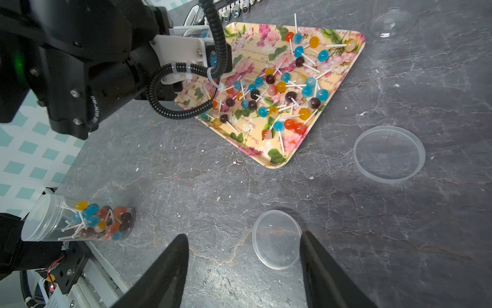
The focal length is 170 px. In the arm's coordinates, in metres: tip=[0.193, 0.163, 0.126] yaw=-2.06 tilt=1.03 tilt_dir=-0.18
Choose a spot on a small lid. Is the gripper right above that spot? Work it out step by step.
Small lid: at (277, 231)
Going straight down, the gripper lands at: (291, 248)
Gap right in the image ≈ -0.013 m
Gap up in the image ≈ 0.016 m
Image right, in the arm's axes = (cos(yaw), sin(yaw)) = (cos(-2.06), sin(-2.06)) = (-0.470, -0.883)
Image up, in the arm's axes = (-sin(yaw), cos(yaw)) = (0.883, -0.470)
Move = gap right * image right + gap up * image up = -0.013 * (-0.470, -0.883) + 0.016 * (0.883, -0.470) = (0.020, 0.004) m
Goal = tip + move = (0.193, 0.163) + (0.020, 0.004) = (0.213, 0.167) m
Length of the move = sqrt(0.020^2 + 0.004^2) = 0.02040 m
Lined up (within 0.02 m)? 0.02040 >= 0.02, so no
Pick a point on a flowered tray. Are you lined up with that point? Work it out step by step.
Flowered tray: at (260, 46)
Going straight down, the gripper lands at: (291, 248)
Gap right in the image ≈ -0.015 m
Gap up in the image ≈ 0.317 m
Image right, in the arm's axes = (cos(yaw), sin(yaw)) = (cos(-2.06), sin(-2.06)) = (-0.470, -0.883)
Image up, in the arm's axes = (-sin(yaw), cos(yaw)) = (0.883, -0.470)
Move = gap right * image right + gap up * image up = -0.015 * (-0.470, -0.883) + 0.317 * (0.883, -0.470) = (0.287, -0.136) m
Goal = tip + move = (0.193, 0.163) + (0.287, -0.136) = (0.480, 0.027) m
Length of the move = sqrt(0.287^2 + (-0.136)^2) = 0.318 m
Lined up (within 0.02 m)? 0.318 >= 0.02, so no
